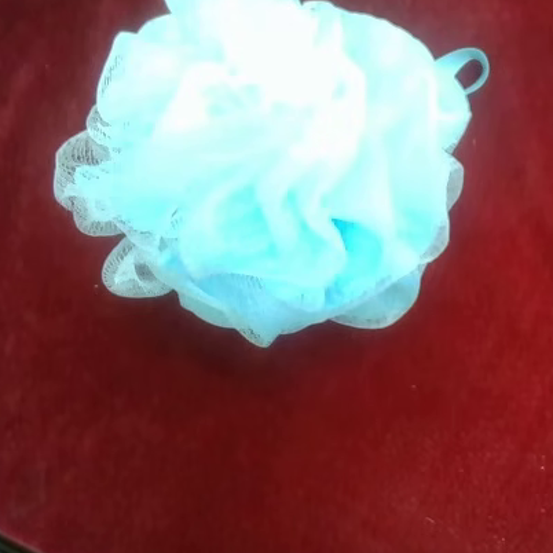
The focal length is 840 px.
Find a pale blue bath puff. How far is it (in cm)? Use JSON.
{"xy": [273, 150], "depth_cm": 26.8}
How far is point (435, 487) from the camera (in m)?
0.326
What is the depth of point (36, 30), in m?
0.419
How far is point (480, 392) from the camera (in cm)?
33.7
